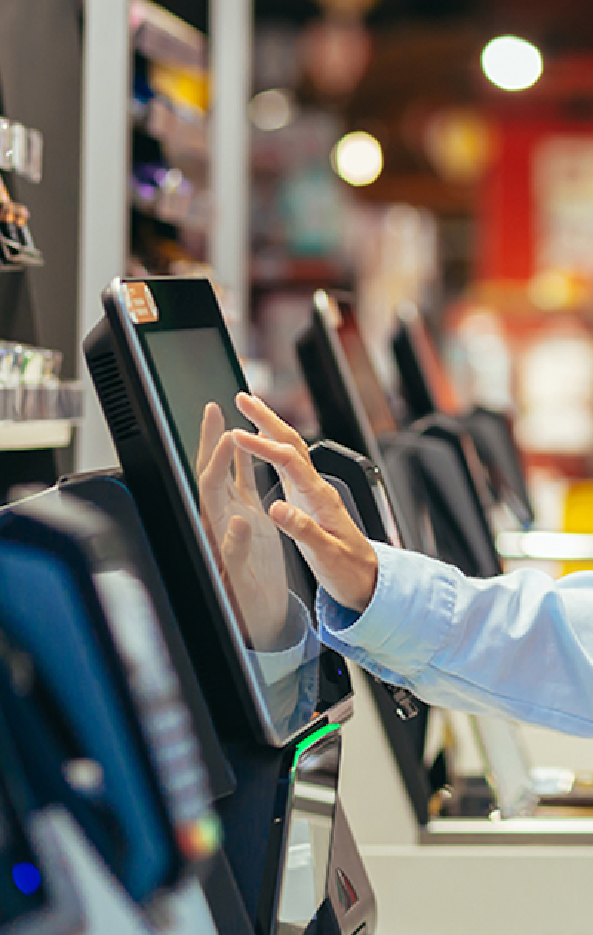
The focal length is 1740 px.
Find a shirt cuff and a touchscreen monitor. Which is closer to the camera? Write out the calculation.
Shirt cuff: pixel (395, 616), depth ≈ 137.8 cm
Touchscreen monitor: pixel (214, 509), depth ≈ 123.8 cm
Comparison: 123.8 < 137.8
Closer to the camera: touchscreen monitor
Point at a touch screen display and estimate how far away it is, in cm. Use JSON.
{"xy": [240, 523], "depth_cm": 126.1}
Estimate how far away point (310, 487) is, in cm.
129.8
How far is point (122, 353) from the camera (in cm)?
120.5
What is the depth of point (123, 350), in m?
1.204
